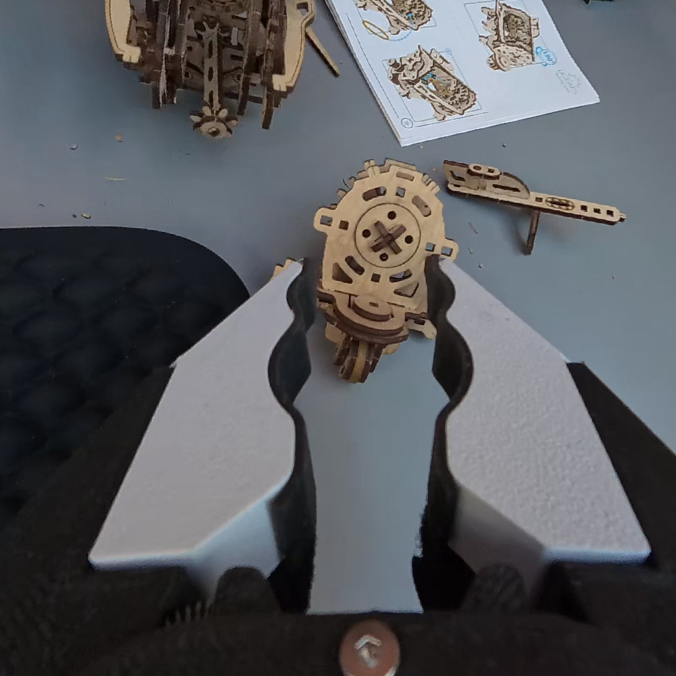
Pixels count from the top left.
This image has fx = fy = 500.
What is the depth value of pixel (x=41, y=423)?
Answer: 161 millimeters
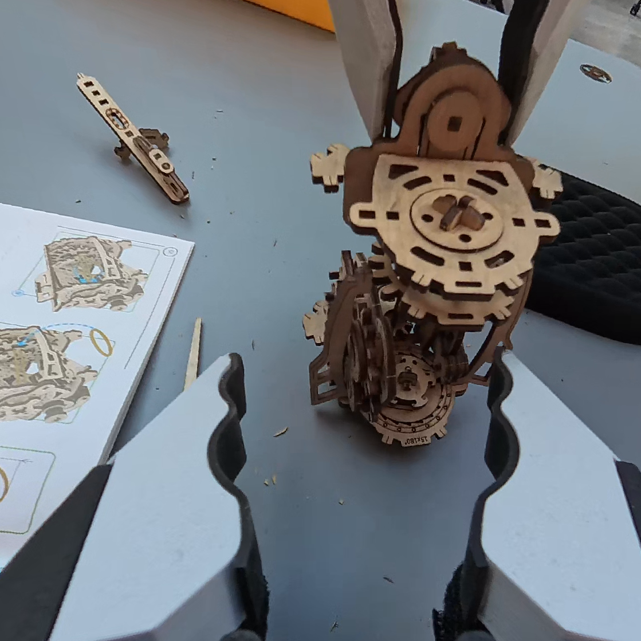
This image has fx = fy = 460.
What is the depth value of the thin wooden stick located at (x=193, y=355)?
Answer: 197 millimeters
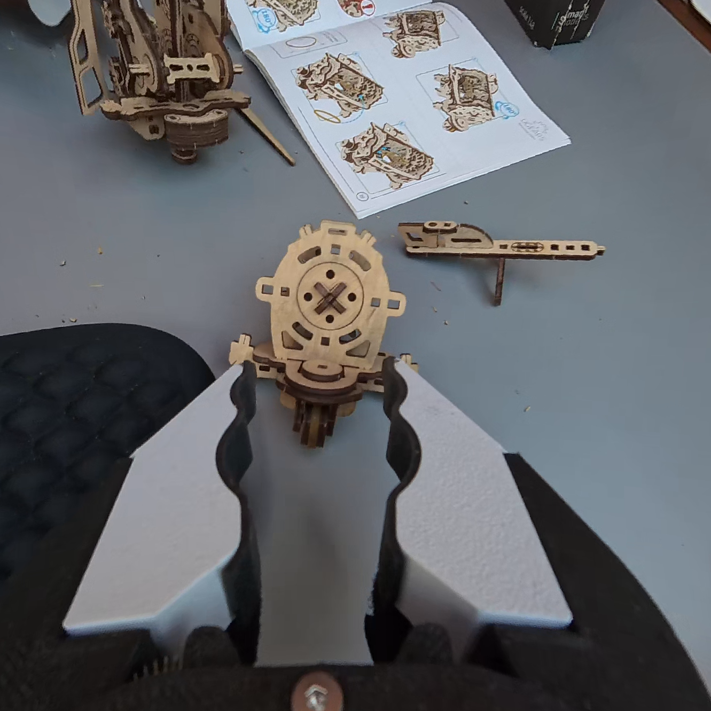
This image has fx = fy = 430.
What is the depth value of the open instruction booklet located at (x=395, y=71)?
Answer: 283 millimeters
